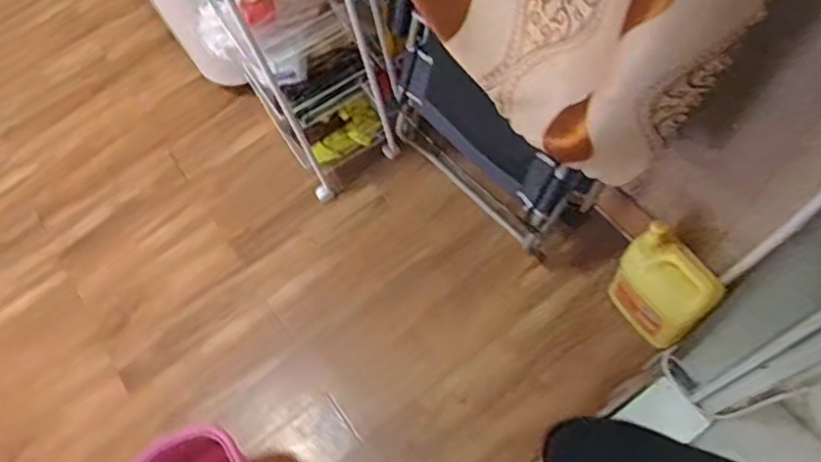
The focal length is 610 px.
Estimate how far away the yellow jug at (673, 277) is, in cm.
124.5
